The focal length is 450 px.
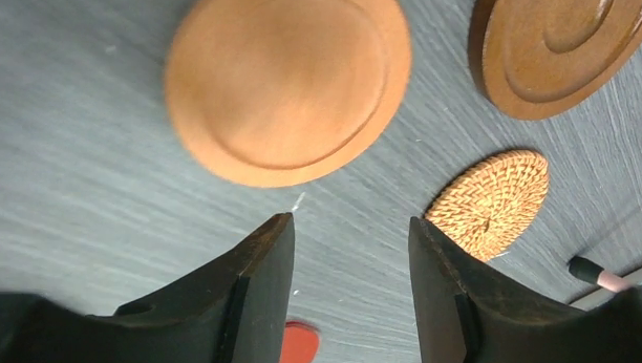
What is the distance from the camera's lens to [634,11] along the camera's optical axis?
20.0 centimetres

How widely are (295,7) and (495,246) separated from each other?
0.734 ft

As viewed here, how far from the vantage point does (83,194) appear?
0.536ft

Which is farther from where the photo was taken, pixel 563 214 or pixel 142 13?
pixel 563 214

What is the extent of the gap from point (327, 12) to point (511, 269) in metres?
0.280

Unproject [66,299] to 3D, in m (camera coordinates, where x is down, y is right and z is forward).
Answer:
(0.047, -0.102, 0.191)

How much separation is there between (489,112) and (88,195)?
7.03 inches

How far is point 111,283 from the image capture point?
19.5 cm

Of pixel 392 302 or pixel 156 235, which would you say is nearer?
pixel 156 235

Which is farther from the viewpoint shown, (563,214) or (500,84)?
(563,214)

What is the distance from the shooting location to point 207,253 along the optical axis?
0.205 meters

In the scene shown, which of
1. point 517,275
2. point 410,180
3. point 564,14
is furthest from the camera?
point 517,275

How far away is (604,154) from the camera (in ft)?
0.966

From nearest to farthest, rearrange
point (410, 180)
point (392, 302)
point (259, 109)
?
1. point (259, 109)
2. point (410, 180)
3. point (392, 302)

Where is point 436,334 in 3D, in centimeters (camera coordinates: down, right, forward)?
(3.2, 2.5, 9.5)

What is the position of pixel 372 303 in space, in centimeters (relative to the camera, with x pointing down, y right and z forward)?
(7.9, 3.4, 29.3)

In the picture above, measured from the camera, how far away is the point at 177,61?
141mm

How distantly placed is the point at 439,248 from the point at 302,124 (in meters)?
0.083

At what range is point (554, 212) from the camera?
1.041ft

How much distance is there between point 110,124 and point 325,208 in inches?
4.00

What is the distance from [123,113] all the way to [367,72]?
0.085 m

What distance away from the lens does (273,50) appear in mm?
149

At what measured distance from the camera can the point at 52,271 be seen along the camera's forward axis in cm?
18.0
